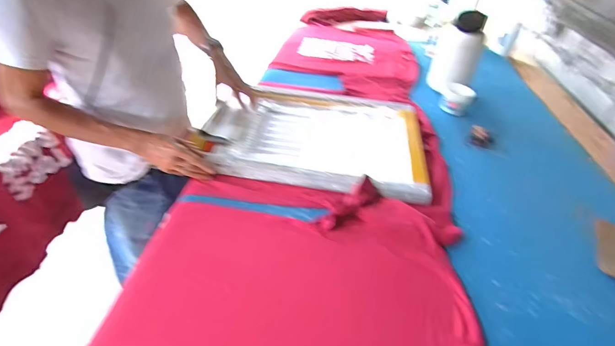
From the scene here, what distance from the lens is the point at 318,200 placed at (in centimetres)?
81.6

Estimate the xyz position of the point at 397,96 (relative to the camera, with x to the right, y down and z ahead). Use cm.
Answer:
(31.9, -26.9, 127.8)

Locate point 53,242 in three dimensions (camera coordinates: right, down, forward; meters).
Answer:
(-0.873, 0.238, 1.270)

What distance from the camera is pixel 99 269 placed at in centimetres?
137.4

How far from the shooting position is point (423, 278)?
0.672 meters

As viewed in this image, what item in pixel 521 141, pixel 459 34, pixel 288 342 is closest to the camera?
pixel 288 342

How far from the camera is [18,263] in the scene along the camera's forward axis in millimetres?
1142

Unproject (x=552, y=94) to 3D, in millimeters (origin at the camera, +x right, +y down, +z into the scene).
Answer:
(960, -308, 1411)

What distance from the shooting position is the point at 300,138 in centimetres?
105.8

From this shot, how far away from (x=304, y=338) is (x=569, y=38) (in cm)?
185.0

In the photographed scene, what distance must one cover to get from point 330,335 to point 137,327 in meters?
0.300

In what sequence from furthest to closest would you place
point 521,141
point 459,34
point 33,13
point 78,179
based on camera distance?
point 459,34 → point 521,141 → point 78,179 → point 33,13

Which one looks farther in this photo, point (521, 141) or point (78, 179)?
point (521, 141)

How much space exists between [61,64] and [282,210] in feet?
1.800

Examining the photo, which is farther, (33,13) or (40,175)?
(40,175)

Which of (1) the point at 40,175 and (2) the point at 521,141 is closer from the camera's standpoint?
(2) the point at 521,141

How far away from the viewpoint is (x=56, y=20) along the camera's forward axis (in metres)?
0.700

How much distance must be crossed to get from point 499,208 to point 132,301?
813mm

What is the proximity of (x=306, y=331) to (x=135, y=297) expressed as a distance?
289 mm

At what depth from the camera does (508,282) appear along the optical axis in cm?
69.2

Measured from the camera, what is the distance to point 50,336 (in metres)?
1.184

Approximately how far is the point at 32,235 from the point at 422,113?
1330 millimetres

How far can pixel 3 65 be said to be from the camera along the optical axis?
0.707 metres
